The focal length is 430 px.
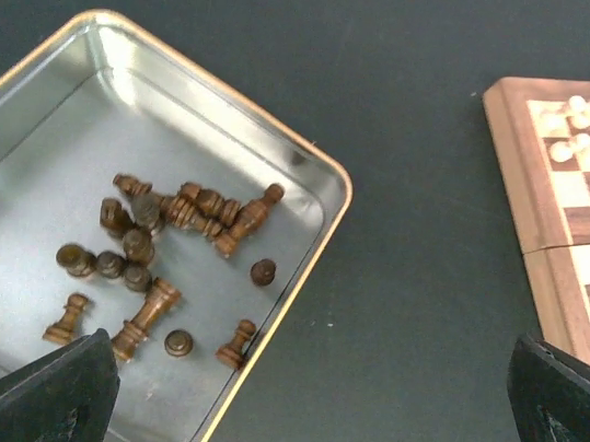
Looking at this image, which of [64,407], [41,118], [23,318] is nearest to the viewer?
[64,407]

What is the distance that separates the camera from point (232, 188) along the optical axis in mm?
281

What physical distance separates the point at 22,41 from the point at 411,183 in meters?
0.282

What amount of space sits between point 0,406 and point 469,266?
11.82 inches

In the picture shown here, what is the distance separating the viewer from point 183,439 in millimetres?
237

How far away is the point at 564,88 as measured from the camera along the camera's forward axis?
351mm

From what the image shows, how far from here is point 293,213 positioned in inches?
11.27

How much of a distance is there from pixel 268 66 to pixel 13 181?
0.601 ft

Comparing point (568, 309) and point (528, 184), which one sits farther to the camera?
point (528, 184)

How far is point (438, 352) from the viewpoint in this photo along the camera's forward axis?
0.287 metres

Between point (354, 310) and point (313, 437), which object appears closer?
point (313, 437)

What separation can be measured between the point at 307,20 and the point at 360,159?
0.124 m

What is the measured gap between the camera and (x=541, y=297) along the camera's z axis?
309 mm

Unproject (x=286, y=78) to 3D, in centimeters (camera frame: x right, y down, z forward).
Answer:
(-0.6, -10.7, 32.0)

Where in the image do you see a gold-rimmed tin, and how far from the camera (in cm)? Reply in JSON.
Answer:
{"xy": [25, 166], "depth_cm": 25.7}

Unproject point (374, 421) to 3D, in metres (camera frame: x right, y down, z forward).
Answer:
(0.050, 0.124, 0.265)

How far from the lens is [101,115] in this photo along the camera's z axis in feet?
0.908

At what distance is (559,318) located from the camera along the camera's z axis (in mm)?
295
